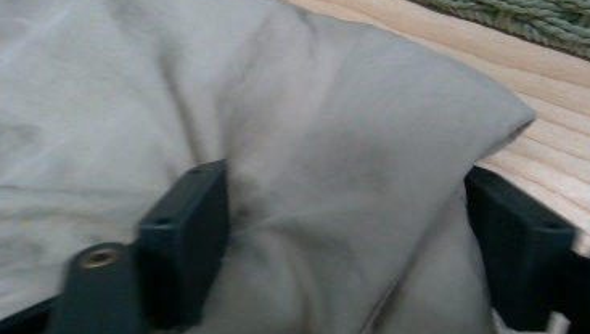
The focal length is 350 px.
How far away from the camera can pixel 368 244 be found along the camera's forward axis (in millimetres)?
81

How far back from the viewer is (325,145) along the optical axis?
0.09 m

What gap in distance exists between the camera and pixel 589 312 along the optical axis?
5.9cm

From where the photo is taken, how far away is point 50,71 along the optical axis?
108mm

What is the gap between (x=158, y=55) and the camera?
0.352 feet

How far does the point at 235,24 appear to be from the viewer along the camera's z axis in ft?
0.36

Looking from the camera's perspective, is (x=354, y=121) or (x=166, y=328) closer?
(x=166, y=328)

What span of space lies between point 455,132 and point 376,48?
3.4 cm

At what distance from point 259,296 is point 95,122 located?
0.07m

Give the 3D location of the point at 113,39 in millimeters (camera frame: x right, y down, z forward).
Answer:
(-58, -41, 113)

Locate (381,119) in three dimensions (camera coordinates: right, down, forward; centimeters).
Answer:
(2.3, -1.2, 9.1)

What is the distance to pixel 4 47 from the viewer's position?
114 millimetres

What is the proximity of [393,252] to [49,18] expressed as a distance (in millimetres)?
135

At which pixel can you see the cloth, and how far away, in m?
(322, 164), 0.092 m

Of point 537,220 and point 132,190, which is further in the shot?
point 132,190

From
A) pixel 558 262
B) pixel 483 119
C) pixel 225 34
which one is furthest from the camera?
pixel 225 34

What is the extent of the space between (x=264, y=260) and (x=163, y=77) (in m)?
0.06

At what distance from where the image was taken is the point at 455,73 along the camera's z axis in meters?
0.09
